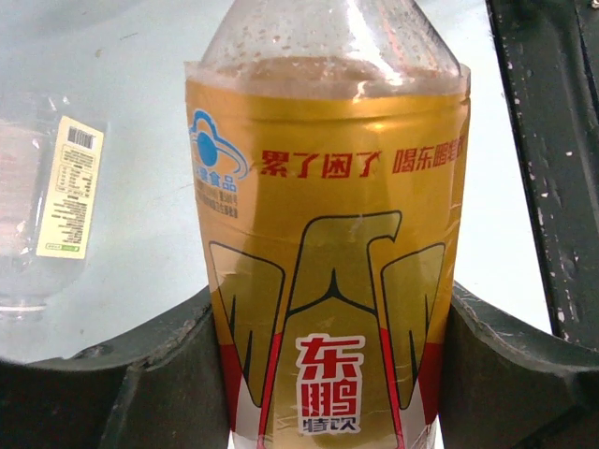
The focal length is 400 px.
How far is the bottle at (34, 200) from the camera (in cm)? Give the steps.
Physical size ≈ 22.1 cm
Edge pixels: (16, 320), (50, 96)
Size in the image = sqrt((50 - 16)^2 + (320 - 96)^2) = 227 px
Distance from the camera = focal length * physical size / size in the image = 400 * 22.1 / 227 = 38.9 cm
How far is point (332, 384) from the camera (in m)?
0.091
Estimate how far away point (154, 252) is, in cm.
41.2
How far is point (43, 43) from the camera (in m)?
0.502
